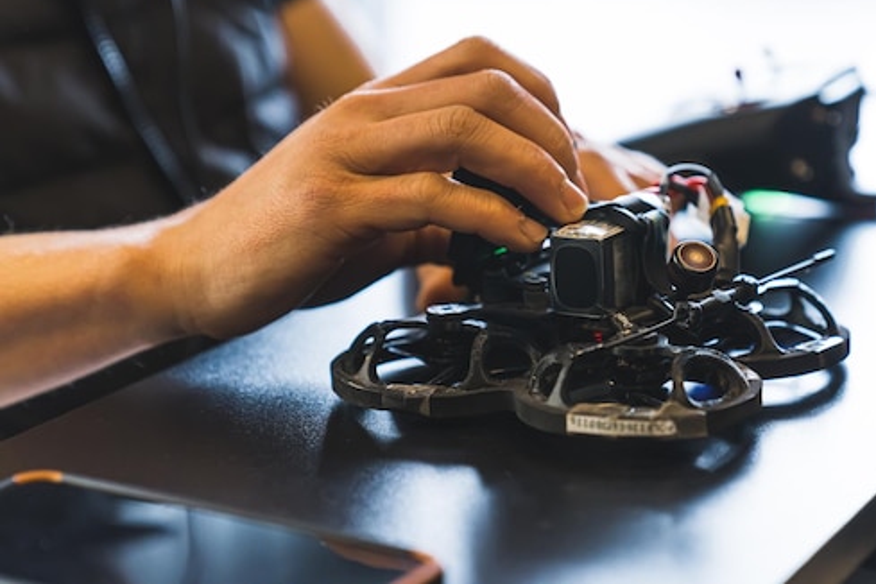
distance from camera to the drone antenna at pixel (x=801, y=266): 106.9 centimetres.
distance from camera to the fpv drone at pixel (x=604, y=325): 97.2 centimetres.
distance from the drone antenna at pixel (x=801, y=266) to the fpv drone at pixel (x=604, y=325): 13.3 centimetres.
